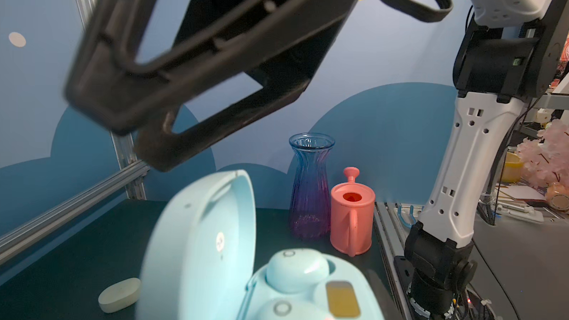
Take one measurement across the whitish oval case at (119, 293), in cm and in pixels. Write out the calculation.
Physical size ≈ 4.4 cm
Endpoints: (115, 283), (126, 307)
Apparent size = √((126 − 115)² + (307 − 283)²) = 26 px
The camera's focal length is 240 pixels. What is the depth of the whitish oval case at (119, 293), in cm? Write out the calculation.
Distance = focal length × physical size / apparent size = 240 × 4.4 / 26 = 40.6 cm
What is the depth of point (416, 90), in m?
0.608
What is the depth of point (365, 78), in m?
0.603
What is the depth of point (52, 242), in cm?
52.0
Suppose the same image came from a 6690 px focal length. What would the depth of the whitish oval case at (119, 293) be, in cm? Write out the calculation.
Distance = focal length × physical size / apparent size = 6690 × 4.4 / 26 = 1132.2 cm
